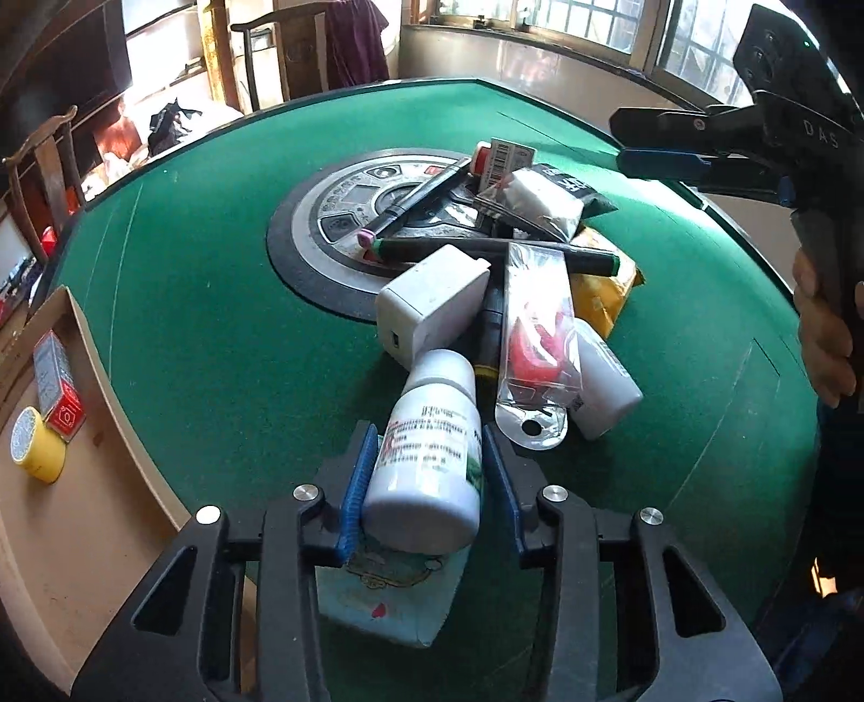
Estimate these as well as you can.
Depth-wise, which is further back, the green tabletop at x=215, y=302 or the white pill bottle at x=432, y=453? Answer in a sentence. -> Of the pair the green tabletop at x=215, y=302 and the white pill bottle at x=432, y=453, the one farther out is the green tabletop.
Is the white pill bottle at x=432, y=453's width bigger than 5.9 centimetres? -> nope
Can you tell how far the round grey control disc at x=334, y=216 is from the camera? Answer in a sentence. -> Looking through the camera, the round grey control disc at x=334, y=216 is about 22.7 centimetres away.
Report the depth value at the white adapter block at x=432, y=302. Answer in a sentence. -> The camera sees the white adapter block at x=432, y=302 at a depth of 12.9 centimetres.
